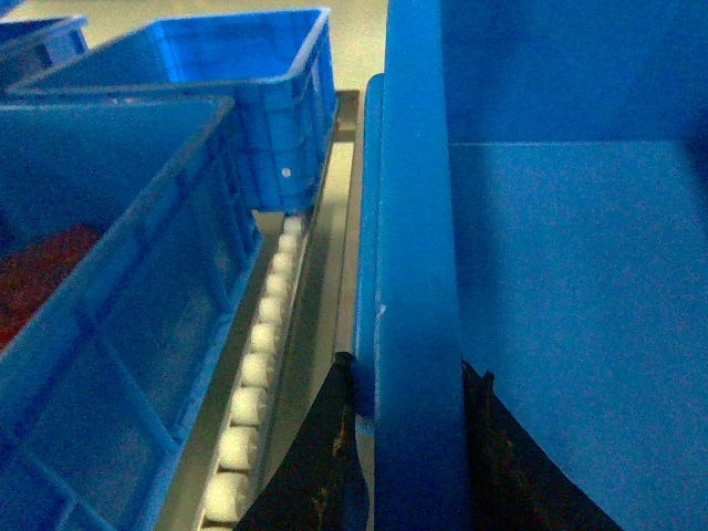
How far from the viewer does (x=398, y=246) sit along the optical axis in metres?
0.085

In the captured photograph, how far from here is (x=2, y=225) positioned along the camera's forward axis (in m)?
0.500

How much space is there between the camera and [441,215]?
3.46 inches

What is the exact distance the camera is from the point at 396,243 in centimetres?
8.6

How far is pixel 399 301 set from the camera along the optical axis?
0.265 feet

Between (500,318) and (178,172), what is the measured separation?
238mm

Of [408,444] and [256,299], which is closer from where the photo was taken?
[408,444]

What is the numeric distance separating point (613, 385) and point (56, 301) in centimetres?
27.6

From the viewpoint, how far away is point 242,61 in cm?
79.9

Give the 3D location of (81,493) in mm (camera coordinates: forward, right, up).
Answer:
(222, -142, -110)

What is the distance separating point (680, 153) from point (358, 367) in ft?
1.072

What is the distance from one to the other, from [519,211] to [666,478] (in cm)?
15.9

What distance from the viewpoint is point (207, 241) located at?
1.205 ft

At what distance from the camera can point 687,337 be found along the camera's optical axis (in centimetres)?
23.8

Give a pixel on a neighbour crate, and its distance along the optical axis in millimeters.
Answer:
(123,288), 254 millimeters

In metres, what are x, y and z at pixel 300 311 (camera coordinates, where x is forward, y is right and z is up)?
(0.459, -0.065, -0.038)

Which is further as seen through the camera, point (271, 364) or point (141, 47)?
point (141, 47)

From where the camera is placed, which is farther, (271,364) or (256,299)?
(256,299)
